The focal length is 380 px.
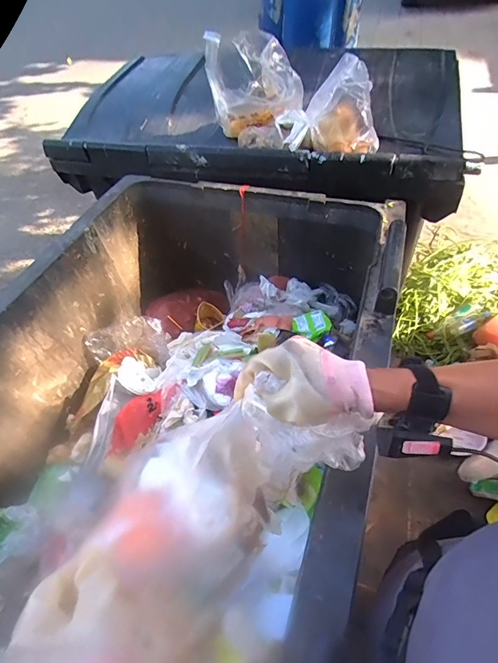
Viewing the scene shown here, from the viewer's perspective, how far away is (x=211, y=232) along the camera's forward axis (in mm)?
1078

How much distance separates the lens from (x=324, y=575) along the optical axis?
41.7cm

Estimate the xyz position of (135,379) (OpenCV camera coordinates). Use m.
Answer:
(-0.276, 0.118, 0.936)

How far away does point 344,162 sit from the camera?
92.9cm

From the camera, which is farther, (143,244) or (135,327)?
(143,244)

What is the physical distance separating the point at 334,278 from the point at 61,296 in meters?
0.678

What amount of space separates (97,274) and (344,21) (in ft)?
4.991

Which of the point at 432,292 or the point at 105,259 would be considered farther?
the point at 432,292

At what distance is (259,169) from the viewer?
1005 mm

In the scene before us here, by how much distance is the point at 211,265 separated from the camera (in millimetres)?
1160

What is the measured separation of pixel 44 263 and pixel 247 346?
0.492 meters

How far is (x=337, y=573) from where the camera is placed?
42.0 cm

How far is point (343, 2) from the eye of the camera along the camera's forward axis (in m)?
1.550

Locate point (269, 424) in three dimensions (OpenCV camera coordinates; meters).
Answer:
(0.021, 0.095, 0.392)

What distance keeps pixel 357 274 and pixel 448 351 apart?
0.849 meters

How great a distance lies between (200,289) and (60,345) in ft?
1.550

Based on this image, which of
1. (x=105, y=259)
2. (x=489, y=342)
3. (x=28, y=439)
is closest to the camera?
(x=28, y=439)

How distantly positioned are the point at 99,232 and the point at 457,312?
1442 mm

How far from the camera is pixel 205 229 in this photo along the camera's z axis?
1078mm

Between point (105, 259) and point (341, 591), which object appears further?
point (105, 259)

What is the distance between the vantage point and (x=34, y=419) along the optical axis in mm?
846

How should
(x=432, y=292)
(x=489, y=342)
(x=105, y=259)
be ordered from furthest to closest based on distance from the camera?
(x=432, y=292)
(x=489, y=342)
(x=105, y=259)

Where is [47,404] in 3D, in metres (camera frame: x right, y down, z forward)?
(-0.461, 0.167, 0.877)
